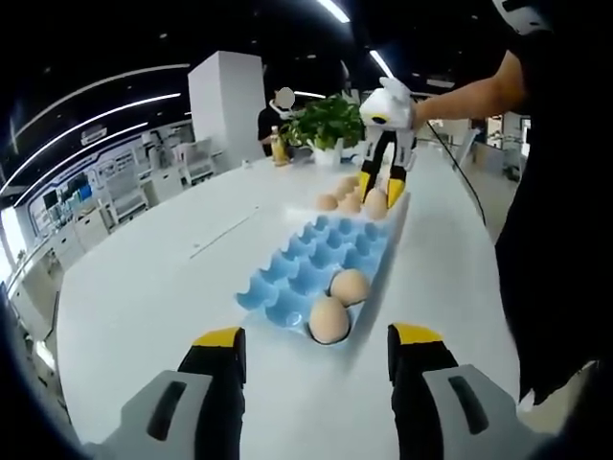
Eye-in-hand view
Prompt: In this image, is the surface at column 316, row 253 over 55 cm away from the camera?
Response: No

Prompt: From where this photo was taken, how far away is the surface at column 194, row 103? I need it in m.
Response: 2.600

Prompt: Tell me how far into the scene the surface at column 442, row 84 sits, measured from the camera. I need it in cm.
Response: 321.4

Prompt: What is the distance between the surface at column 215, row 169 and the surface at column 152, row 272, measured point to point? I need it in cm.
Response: 274.0

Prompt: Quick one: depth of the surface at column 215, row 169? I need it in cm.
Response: 261.4

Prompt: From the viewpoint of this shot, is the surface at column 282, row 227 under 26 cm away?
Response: No

